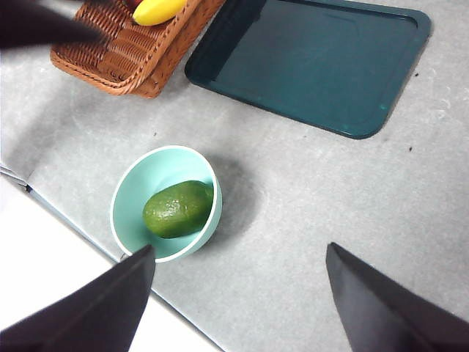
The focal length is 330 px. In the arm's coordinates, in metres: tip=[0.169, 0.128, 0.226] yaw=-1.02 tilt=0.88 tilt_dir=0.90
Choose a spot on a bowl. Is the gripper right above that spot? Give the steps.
Bowl: pixel (157, 171)
Going straight down, the gripper lands at: (326, 300)
Offset right in the image ~ -0.167 m
Offset up in the image ~ 0.137 m
Image right, in the arm's axes = (cos(yaw), sin(yaw)) = (cos(-1.02), sin(-1.02)) = (0.523, -0.852)
Image up, in the arm's axes = (-sin(yaw), cos(yaw)) = (0.852, 0.523)
Move = offset right * image right + offset up * image up = -0.167 * (0.523, -0.852) + 0.137 * (0.852, 0.523) = (0.029, 0.214) m
Target = tip + move = (0.169, 0.128) + (0.029, 0.214) = (0.198, 0.342) m
Length of the move = sqrt(0.029**2 + 0.214**2) = 0.216 m
Lined up (within 0.02 m)? 0.216 >= 0.02, so no
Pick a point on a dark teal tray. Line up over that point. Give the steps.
Dark teal tray: pixel (315, 59)
Going straight down, the gripper lands at: (326, 300)
Offset right in the image ~ 0.016 m, ignoring height (the point only appears left of the landing spot because of the viewpoint)
Offset up in the image ~ 0.263 m
Image right, in the arm's axes = (cos(yaw), sin(yaw)) = (cos(-1.02), sin(-1.02)) = (0.523, -0.852)
Image up, in the arm's axes = (-sin(yaw), cos(yaw)) = (0.852, 0.523)
Move = offset right * image right + offset up * image up = 0.016 * (0.523, -0.852) + 0.263 * (0.852, 0.523) = (0.232, 0.124) m
Target = tip + move = (0.169, 0.128) + (0.232, 0.124) = (0.401, 0.252) m
Length of the move = sqrt(0.232**2 + 0.124**2) = 0.263 m
Lined up already (within 0.02 m)? 0.263 >= 0.02, so no
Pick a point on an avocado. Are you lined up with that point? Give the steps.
Avocado: pixel (177, 209)
Going straight down, the gripper lands at: (326, 300)
Offset right in the image ~ -0.126 m
Offset up in the image ~ 0.081 m
Image right, in the arm's axes = (cos(yaw), sin(yaw)) = (cos(-1.02), sin(-1.02)) = (0.523, -0.852)
Image up, in the arm's axes = (-sin(yaw), cos(yaw)) = (0.852, 0.523)
Move = offset right * image right + offset up * image up = -0.126 * (0.523, -0.852) + 0.081 * (0.852, 0.523) = (0.003, 0.150) m
Target = tip + move = (0.169, 0.128) + (0.003, 0.150) = (0.172, 0.278) m
Length of the move = sqrt(0.003**2 + 0.150**2) = 0.150 m
Lined up (within 0.02 m)? 0.150 >= 0.02, so no
